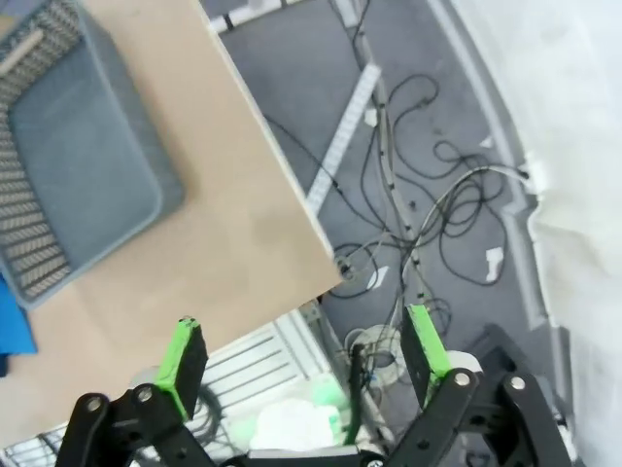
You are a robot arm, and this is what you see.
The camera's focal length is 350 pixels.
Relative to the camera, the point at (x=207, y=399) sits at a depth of 0.61 m.
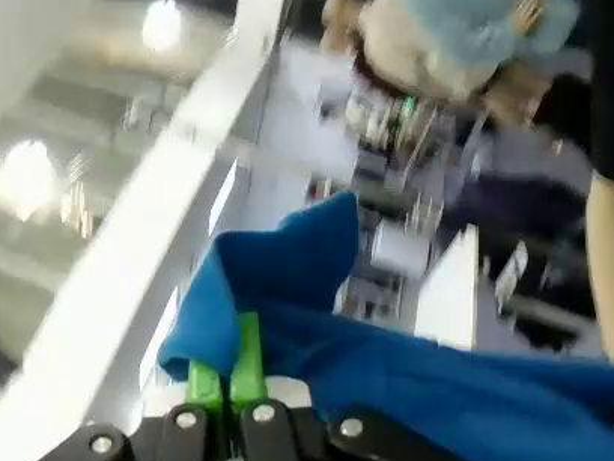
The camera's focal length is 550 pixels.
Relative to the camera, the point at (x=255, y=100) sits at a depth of 7.28 m.
